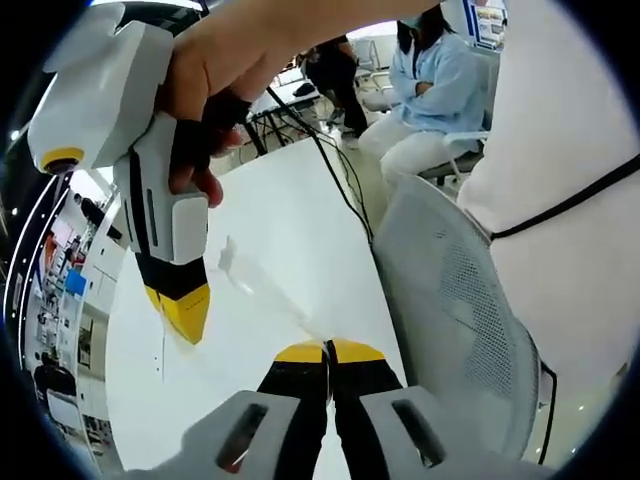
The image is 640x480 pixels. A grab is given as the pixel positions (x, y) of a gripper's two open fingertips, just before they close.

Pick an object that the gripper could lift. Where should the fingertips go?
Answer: [[214, 269], [241, 252]]

